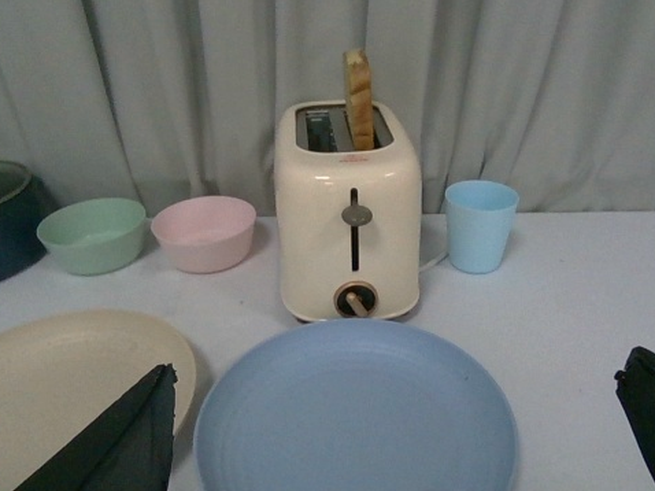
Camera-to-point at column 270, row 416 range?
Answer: 41.5 cm
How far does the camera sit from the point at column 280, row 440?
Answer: 39.7 cm
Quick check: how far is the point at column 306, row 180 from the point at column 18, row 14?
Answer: 36.3 cm
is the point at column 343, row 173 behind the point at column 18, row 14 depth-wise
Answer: no
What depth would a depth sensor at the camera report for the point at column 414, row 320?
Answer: 52.5 cm
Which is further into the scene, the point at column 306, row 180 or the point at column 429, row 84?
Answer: the point at column 429, row 84
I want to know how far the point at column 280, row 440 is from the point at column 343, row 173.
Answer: 21.1 cm
